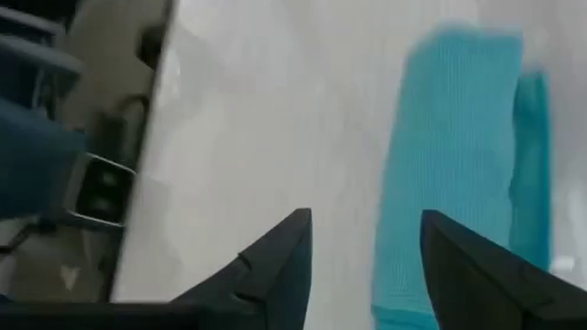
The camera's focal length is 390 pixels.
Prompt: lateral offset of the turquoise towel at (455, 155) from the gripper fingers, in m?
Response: 0.046 meters to the right

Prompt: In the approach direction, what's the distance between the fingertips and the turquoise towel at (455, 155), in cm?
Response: 7.2 centimeters

